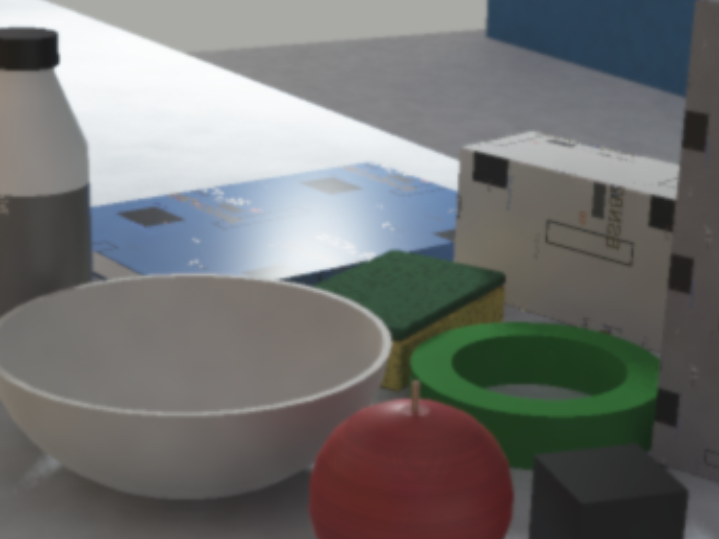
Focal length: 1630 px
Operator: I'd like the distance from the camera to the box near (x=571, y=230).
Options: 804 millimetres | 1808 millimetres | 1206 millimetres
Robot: 804 millimetres
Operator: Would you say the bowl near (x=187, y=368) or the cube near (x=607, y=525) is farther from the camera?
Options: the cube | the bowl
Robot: the bowl
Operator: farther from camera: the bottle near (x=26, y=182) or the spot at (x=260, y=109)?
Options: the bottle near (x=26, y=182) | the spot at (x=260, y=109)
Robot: the spot at (x=260, y=109)
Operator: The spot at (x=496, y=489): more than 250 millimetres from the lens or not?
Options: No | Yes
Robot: Yes
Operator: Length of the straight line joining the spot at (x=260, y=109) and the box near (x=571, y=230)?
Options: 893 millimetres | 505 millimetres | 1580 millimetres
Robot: 505 millimetres
